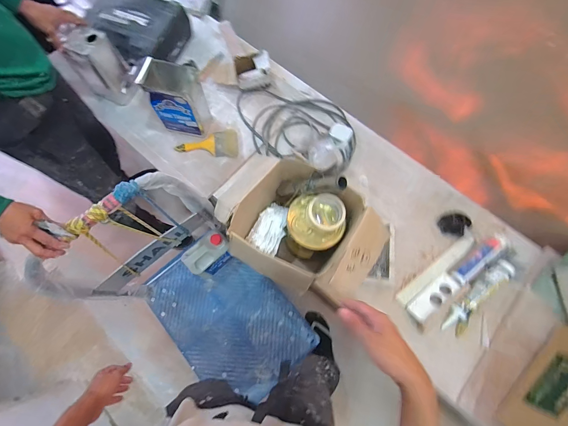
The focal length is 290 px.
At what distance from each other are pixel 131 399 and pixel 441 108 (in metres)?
1.746

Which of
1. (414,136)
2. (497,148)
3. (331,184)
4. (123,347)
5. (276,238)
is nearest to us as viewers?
(331,184)

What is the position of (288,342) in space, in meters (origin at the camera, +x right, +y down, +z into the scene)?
(0.018, 0.547, 1.213)

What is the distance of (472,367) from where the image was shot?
0.874 m

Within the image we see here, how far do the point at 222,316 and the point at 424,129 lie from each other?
3.691 feet

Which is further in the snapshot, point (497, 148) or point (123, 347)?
point (123, 347)

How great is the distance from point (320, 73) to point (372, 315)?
1.263 metres

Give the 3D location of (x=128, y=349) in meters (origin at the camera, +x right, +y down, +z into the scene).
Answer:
(-0.757, 0.665, 1.398)

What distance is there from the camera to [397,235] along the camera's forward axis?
98.4 centimetres

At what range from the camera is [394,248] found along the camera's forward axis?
967 mm

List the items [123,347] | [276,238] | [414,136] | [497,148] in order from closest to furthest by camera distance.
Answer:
1. [276,238]
2. [497,148]
3. [414,136]
4. [123,347]

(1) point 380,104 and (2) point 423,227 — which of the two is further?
(1) point 380,104

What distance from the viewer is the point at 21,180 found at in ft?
5.321

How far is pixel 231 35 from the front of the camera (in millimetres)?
1178

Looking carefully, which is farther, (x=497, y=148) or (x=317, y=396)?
(x=497, y=148)

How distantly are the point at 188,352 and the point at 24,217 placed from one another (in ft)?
2.767

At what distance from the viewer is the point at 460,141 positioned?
3.423 ft

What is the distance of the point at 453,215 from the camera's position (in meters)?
0.971

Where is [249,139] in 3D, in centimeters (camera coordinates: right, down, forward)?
(-12.6, -27.3, 106.2)

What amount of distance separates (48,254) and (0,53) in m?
0.458

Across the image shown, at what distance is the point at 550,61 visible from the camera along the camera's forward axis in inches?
27.83

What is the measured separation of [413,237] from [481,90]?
499 mm

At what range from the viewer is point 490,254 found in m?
0.932
